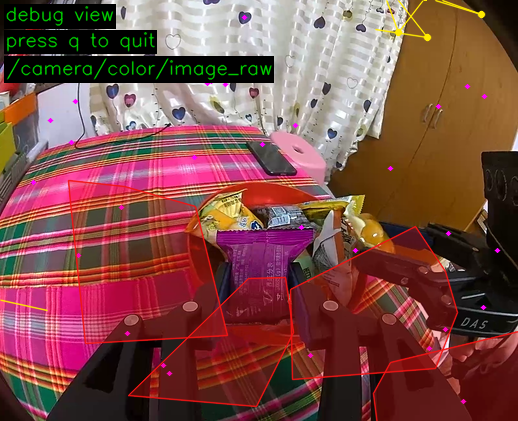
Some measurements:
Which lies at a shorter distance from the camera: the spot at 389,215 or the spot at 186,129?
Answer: the spot at 186,129
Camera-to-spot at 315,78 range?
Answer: 63.8 centimetres
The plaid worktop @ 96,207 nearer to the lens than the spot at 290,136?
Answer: yep
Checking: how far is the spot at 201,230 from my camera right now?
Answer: 18.0 centimetres
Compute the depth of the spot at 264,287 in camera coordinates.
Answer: 9.9 centimetres
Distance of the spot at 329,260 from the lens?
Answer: 18.0 centimetres
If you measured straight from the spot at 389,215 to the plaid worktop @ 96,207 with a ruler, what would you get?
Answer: 110.8 centimetres
